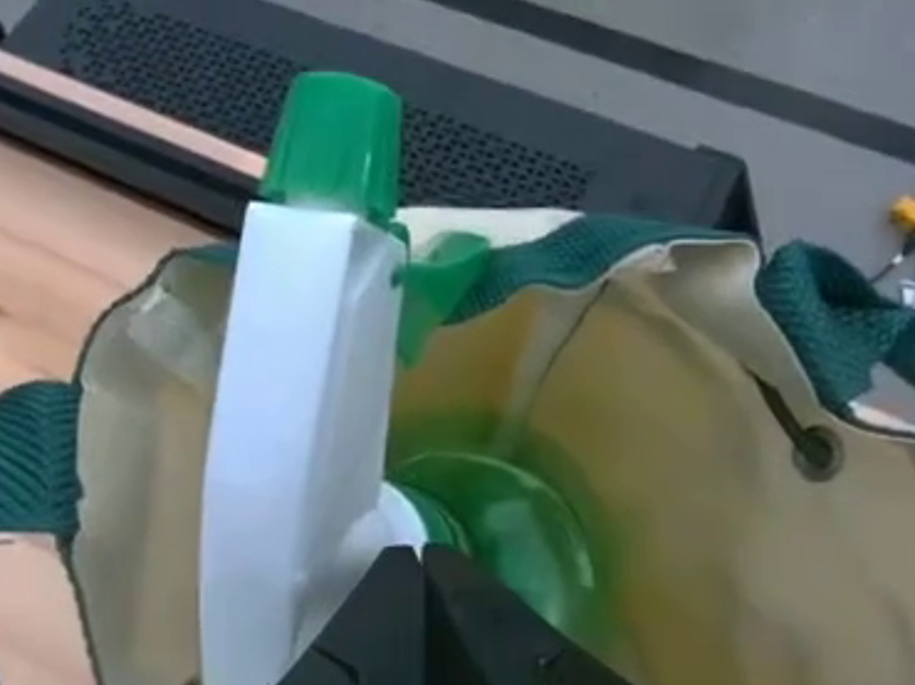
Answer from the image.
Query: If the bag at (869, 572) were nudged away from the picture's centre line, which way would it travel, left or right?
Result: Right.
Query: Would cropping away the right half of the photo leave the part of the bag at (869, 572) in it?
Result: No.
